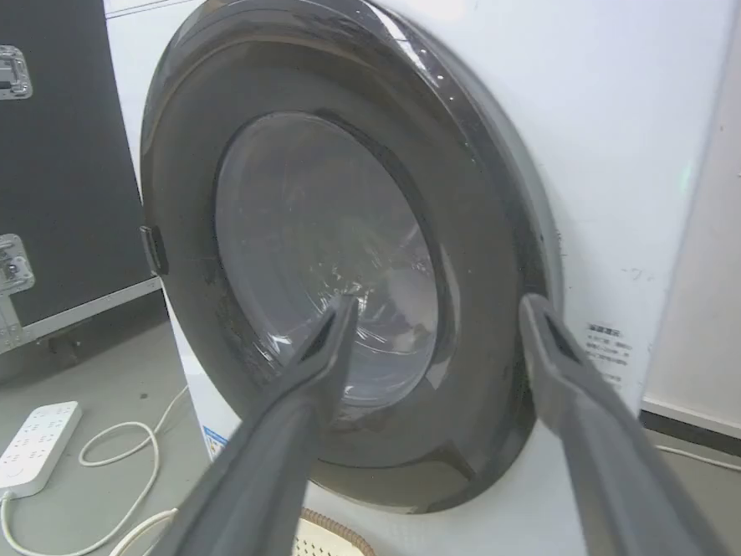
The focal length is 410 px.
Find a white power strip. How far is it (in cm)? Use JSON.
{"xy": [17, 478], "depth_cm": 69.6}
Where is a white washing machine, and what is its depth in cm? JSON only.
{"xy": [418, 147], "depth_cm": 26.6}
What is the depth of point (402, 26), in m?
0.243
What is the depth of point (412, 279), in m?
0.379
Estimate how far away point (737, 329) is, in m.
0.707
